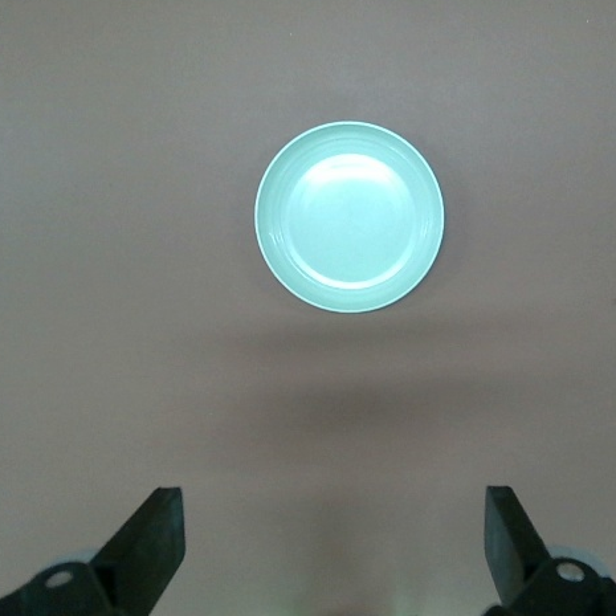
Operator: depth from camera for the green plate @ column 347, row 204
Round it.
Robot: about 55cm
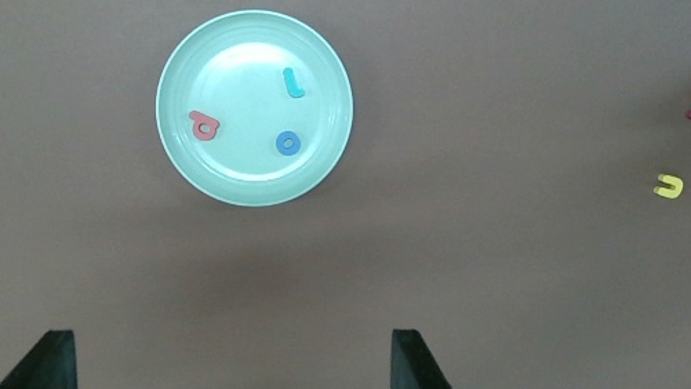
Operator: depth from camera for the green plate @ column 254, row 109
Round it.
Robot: about 56cm
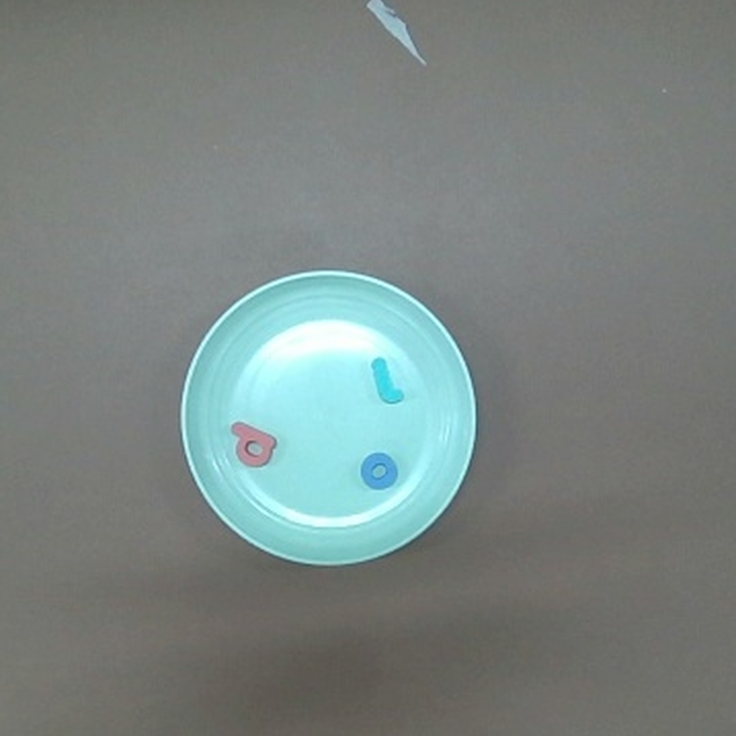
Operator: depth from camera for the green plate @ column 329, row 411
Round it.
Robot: about 55cm
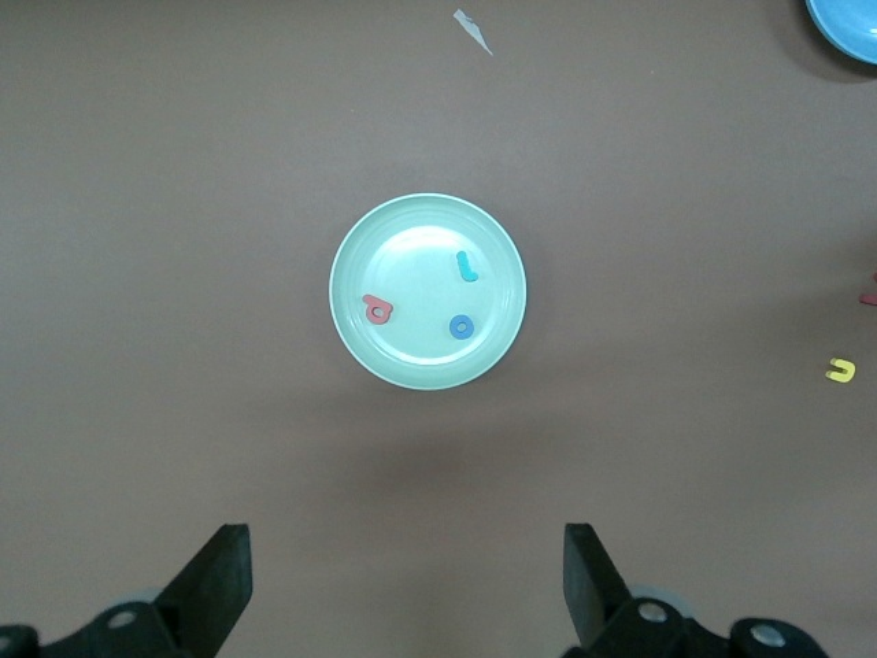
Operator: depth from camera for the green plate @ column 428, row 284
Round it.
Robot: about 55cm
